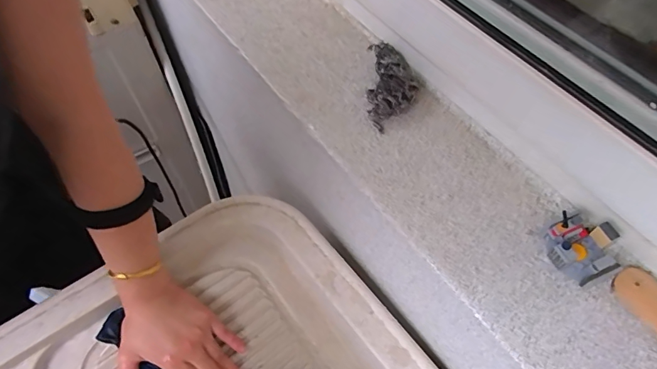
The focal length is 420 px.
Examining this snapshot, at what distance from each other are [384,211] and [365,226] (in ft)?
0.192

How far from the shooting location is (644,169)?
0.293 meters

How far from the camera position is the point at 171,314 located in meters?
0.475

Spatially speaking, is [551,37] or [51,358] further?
[51,358]

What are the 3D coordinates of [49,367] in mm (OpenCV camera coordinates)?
(-309, 204, 471)

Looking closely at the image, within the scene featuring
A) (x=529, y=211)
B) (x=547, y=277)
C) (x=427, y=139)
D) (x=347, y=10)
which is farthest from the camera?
(x=347, y=10)

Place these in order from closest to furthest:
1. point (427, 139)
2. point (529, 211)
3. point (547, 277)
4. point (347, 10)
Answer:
1. point (547, 277)
2. point (529, 211)
3. point (427, 139)
4. point (347, 10)

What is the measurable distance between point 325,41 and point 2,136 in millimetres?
339

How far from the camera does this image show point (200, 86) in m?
0.835

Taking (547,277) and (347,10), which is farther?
(347,10)

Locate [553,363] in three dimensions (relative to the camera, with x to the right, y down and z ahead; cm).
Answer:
(17.6, 14.0, 31.1)

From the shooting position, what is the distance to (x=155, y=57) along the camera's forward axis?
822 mm

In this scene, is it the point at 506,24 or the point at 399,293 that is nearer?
the point at 506,24

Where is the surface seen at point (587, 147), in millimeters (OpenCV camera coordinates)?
(208, -30, 326)

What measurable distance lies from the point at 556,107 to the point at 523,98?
0.034 m

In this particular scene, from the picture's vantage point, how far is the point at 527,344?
0.320 m

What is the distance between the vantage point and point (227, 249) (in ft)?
1.791

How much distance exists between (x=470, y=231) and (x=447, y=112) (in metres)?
0.145

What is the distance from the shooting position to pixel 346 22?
1.742ft

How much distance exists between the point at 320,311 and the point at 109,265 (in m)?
0.249

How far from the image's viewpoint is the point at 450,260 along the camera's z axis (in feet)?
1.183

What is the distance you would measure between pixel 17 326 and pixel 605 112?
60.2 cm

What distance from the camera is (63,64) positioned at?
30.3cm
